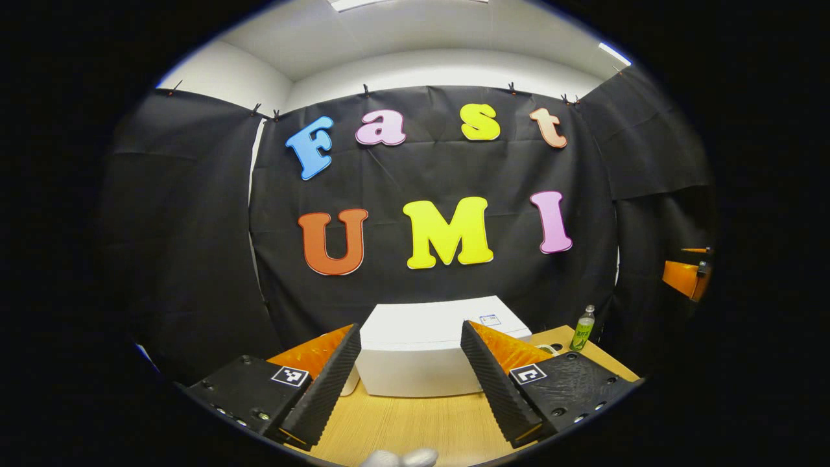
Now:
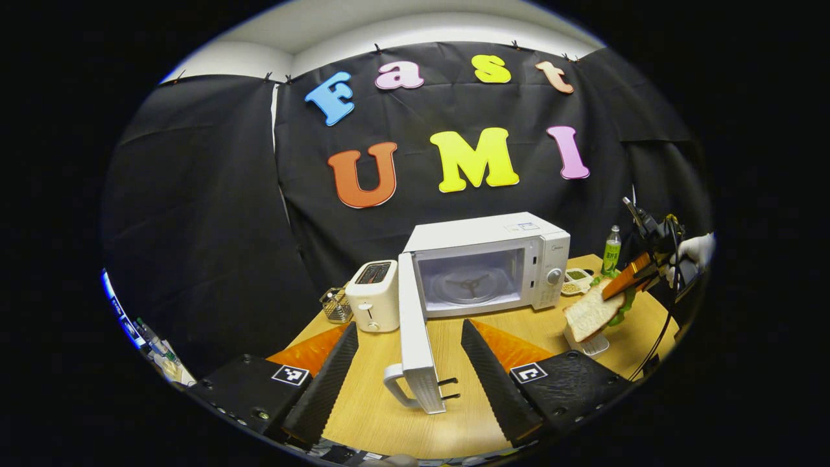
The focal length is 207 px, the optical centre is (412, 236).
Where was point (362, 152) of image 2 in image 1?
[333, 216]
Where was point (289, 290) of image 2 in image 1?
[252, 340]
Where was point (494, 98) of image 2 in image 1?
[477, 160]
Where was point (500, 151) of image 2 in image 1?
[476, 225]
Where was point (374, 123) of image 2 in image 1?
[348, 183]
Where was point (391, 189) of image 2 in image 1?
[358, 260]
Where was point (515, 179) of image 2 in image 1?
[488, 256]
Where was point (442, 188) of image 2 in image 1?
[410, 264]
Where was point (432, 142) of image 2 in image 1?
[404, 212]
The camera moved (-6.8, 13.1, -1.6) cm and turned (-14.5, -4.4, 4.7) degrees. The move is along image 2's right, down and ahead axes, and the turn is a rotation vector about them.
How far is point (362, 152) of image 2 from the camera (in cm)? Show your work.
Match in image 1: (333, 216)
Lens distortion: too large to triangulate
Estimated depth ≈ 79.7 cm
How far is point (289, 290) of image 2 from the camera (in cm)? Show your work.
Match in image 1: (252, 340)
Lens distortion: too large to triangulate
Estimated depth ≈ 79.9 cm
